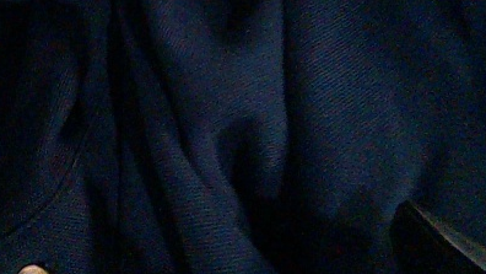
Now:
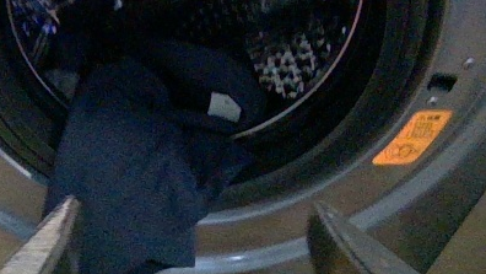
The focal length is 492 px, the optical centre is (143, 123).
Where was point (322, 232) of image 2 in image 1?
on the gripper
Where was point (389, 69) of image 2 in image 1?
out of view
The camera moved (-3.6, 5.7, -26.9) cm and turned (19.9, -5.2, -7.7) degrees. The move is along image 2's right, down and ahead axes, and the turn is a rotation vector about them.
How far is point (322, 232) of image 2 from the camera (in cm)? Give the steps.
In image 1: it moves with the camera, so can't triangulate
Depth by eye ≈ 9.3 cm
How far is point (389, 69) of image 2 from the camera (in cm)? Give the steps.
In image 1: out of view, so can't triangulate
Depth by eye ≈ 41.1 cm
